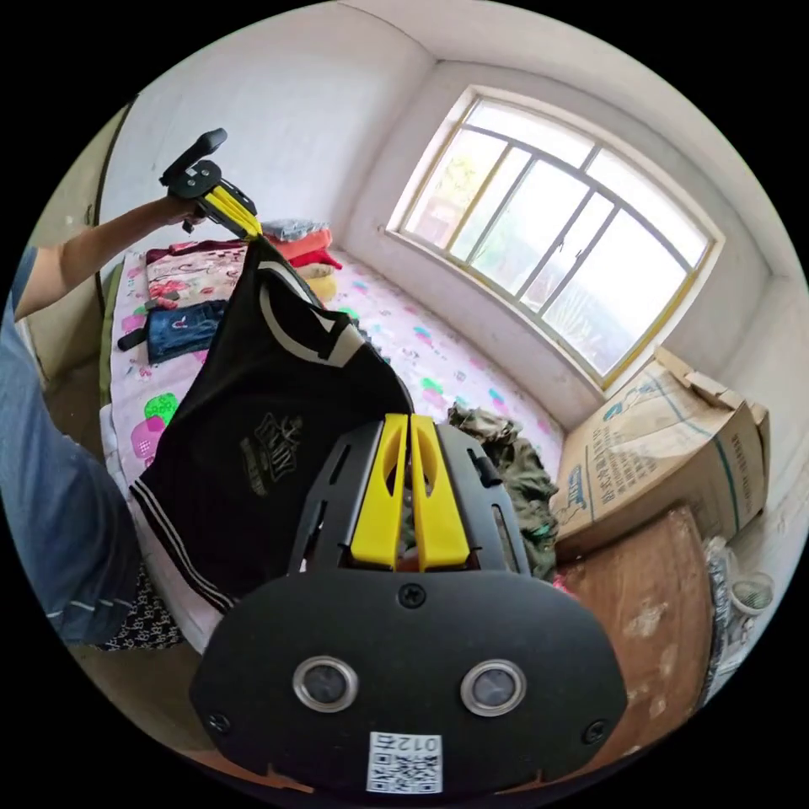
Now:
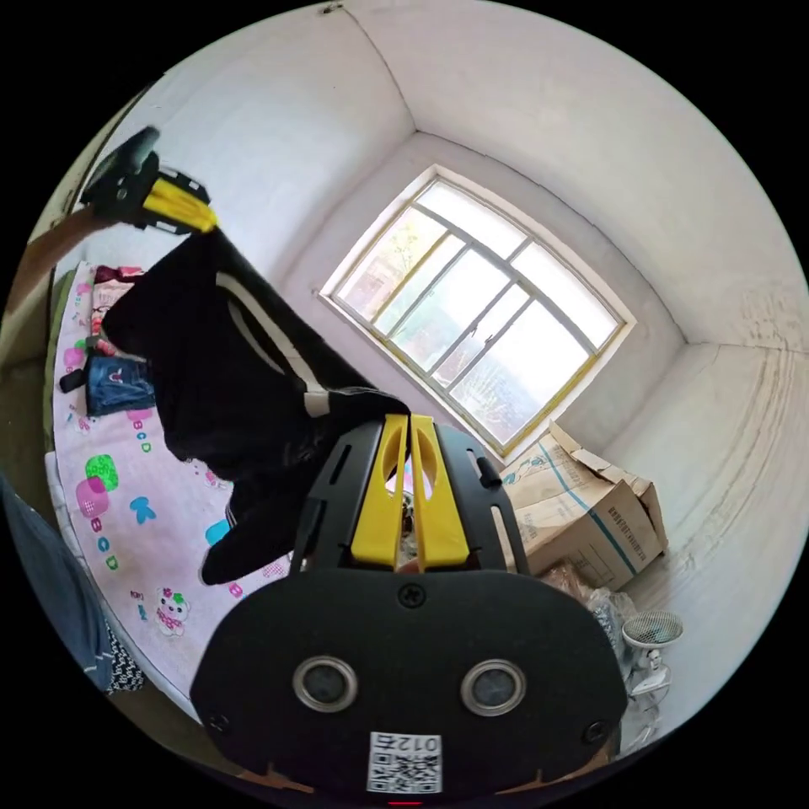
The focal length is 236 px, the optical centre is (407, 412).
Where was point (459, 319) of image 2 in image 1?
[540, 238]
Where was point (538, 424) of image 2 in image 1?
[642, 349]
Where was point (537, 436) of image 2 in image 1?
[641, 363]
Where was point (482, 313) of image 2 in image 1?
[565, 227]
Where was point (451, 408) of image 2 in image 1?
[545, 333]
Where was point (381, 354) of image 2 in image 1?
[463, 280]
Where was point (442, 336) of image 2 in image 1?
[525, 255]
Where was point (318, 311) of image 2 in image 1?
[388, 247]
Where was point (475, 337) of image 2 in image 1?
[563, 253]
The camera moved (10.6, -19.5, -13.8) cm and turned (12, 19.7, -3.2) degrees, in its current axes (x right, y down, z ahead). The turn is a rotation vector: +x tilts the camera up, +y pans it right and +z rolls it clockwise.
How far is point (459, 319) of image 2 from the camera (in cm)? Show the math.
In image 1: (540, 238)
Lens distortion: too large to triangulate
Depth ≈ 249.0 cm
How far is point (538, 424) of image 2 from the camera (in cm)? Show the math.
In image 1: (642, 349)
Lens distortion: too large to triangulate
Depth ≈ 236.9 cm
